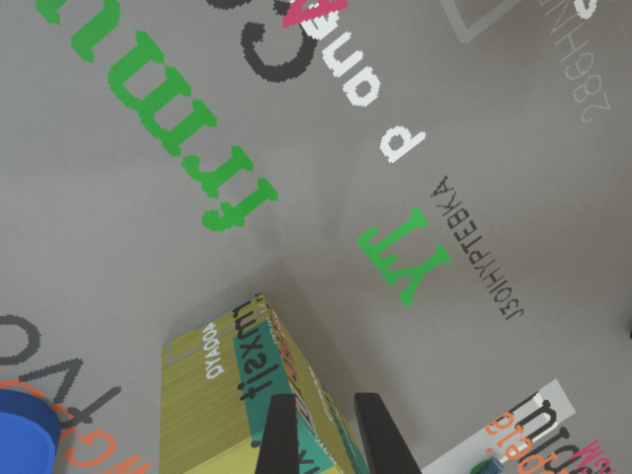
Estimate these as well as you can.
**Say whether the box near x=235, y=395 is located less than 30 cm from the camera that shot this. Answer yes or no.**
Yes

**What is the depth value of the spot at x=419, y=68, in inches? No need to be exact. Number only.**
6

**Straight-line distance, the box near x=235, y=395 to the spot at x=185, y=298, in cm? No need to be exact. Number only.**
5

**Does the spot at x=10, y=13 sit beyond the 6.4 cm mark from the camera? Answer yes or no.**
Yes

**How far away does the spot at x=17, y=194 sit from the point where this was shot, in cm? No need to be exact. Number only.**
14

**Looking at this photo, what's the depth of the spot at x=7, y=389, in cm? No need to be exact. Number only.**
16

